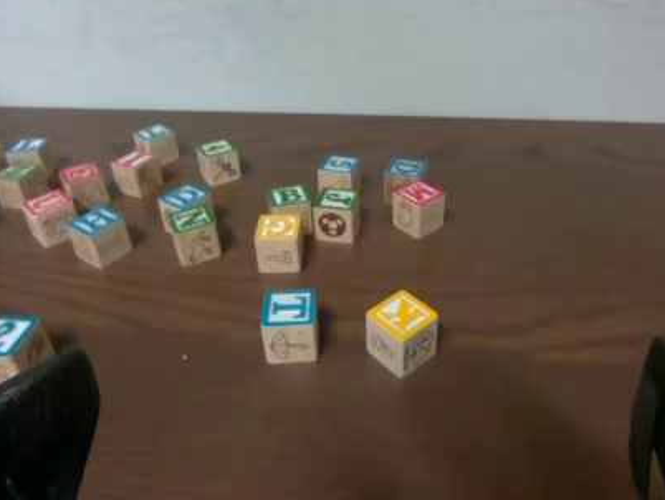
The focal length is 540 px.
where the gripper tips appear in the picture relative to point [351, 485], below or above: above
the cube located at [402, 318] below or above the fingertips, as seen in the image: above
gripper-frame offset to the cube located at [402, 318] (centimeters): 2.4 right, then 11.4 down, then 17.4 forward
